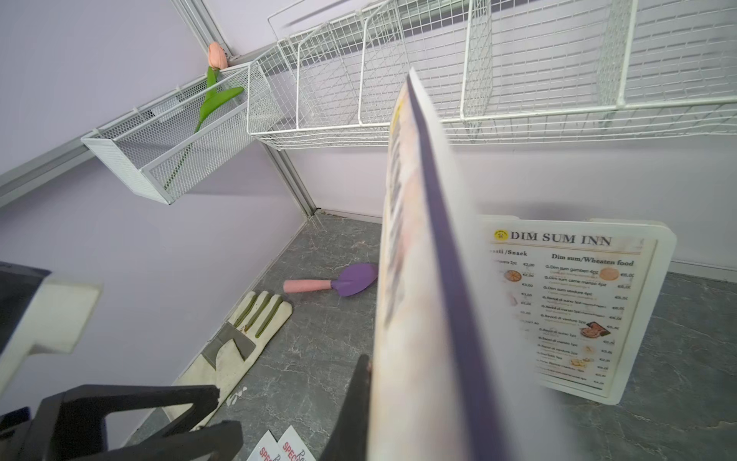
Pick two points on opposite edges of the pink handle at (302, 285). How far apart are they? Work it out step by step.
Physical size ≈ 10.0 cm
Opposite edges: (283, 286), (330, 284)
Apparent size = √((330 − 283)² + (286 − 284)²) = 47 px
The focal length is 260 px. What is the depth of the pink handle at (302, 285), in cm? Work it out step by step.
Distance = focal length × physical size ÷ apparent size = 260 × 10.0 ÷ 47 = 55.3 cm
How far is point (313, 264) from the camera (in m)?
0.618
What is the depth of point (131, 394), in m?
0.166
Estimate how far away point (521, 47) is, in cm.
32.8
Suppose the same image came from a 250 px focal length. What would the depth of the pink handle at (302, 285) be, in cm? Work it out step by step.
Distance = focal length × physical size ÷ apparent size = 250 × 10.0 ÷ 47 = 53.2 cm
